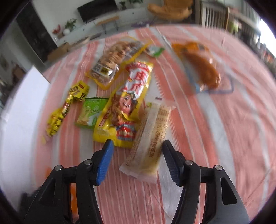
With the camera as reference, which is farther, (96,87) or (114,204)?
(96,87)

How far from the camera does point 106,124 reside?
0.454ft

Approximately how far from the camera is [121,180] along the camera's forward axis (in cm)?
11.4

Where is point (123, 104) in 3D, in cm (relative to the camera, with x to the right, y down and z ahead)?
(-1.8, -1.3, 13.8)

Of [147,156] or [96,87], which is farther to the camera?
[96,87]

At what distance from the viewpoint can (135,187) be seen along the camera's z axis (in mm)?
107

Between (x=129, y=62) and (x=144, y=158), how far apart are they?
17.3 centimetres

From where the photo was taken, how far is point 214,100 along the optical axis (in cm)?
13.5

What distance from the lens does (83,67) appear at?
249 mm

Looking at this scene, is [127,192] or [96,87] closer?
[127,192]

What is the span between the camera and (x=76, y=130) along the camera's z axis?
0.529 feet

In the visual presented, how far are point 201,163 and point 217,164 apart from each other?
2.5 cm

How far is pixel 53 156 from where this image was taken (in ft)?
0.483

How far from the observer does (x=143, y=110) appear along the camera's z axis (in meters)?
0.152

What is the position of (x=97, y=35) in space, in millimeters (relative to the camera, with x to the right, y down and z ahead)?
(-874, -1751, 1771)

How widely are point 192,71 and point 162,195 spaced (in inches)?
7.70

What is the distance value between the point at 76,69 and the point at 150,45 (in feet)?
0.710

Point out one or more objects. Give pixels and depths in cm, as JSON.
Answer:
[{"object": "orange snack bag", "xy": [201, 67], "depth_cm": 15.1}, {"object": "biscuit bag", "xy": [114, 58], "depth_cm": 18.9}, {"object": "twisted yellow packet", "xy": [67, 106], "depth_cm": 17.8}, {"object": "green packet", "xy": [89, 112], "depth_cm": 15.9}, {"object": "long pale bar packet", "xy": [148, 142], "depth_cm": 11.4}]
